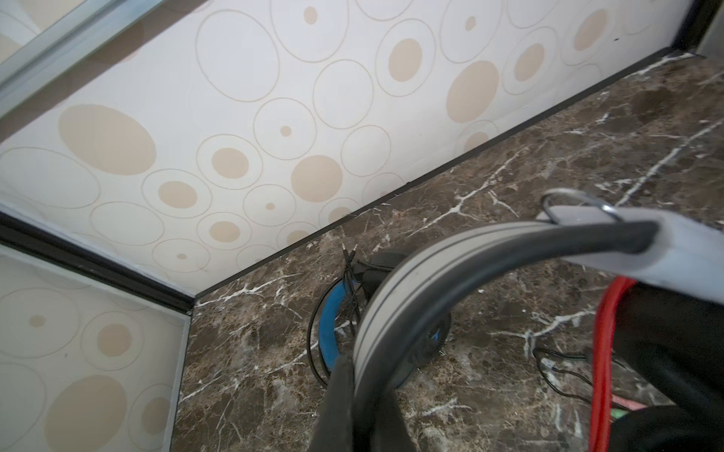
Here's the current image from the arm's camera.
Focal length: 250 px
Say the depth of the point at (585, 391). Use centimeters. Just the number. 28.2
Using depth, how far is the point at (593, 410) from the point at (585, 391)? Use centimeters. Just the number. 23.1
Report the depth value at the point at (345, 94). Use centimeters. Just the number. 41.7
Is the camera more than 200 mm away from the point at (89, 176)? yes
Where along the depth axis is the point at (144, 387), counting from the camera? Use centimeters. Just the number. 48.7
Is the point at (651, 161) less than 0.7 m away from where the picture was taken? yes
